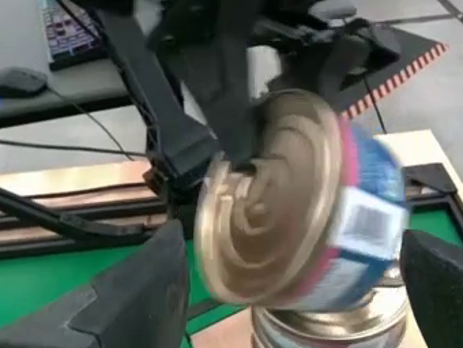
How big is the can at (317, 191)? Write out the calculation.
Real span ≈ 8.4 cm
Edge pixels: (232, 302), (365, 131)
Apparent span = √((365 − 232)² + (302 − 131)²) = 217 px
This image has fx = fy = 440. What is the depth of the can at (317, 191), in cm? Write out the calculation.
Distance from the camera = focal length × real span / apparent span = 440 × 8.4 / 217 = 17.0 cm
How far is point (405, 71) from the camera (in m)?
2.318
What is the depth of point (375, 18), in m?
2.792
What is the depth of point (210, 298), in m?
0.544
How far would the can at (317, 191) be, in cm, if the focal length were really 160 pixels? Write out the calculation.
Distance from the camera = focal length × real span / apparent span = 160 × 8.4 / 217 = 6.2 cm
